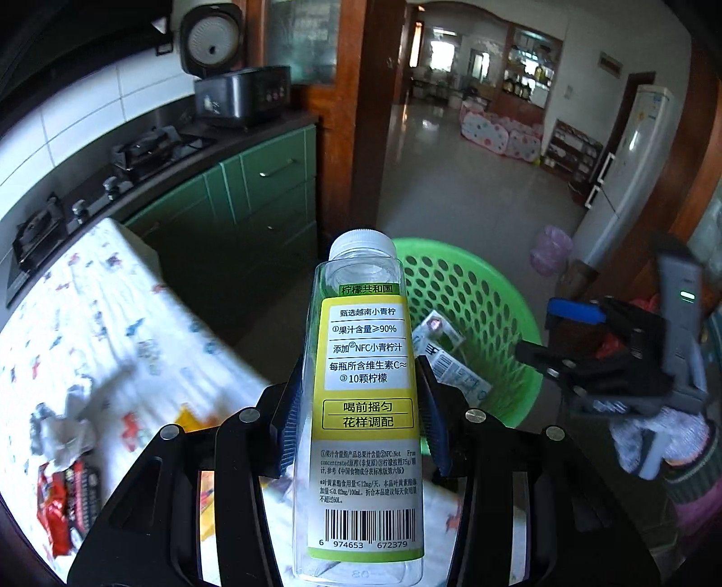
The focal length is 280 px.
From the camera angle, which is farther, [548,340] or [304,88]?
[548,340]

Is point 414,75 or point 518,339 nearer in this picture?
point 518,339

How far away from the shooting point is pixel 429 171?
2.291 meters

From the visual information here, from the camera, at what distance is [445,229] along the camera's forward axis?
1708 mm

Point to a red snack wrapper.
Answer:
[60, 510]

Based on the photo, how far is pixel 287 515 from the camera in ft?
0.477

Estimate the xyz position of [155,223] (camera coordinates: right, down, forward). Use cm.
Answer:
(-49.9, -16.3, 52.0)

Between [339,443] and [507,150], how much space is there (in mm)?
3864

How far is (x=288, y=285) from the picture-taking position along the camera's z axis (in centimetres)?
120.5

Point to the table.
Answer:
[113, 325]

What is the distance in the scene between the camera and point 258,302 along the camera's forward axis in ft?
3.512

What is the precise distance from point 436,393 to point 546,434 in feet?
0.136

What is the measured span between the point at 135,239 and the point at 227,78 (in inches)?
21.00

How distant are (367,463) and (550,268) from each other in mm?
1845

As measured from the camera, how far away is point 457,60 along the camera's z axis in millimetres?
3608

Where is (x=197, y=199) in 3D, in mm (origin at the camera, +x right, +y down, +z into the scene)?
(-431, -239, 603)

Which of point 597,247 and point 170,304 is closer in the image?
point 170,304

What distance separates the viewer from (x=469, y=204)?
1.967m

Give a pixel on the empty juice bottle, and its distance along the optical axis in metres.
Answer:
[361,398], 0.087 metres

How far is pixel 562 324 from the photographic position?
1102 mm
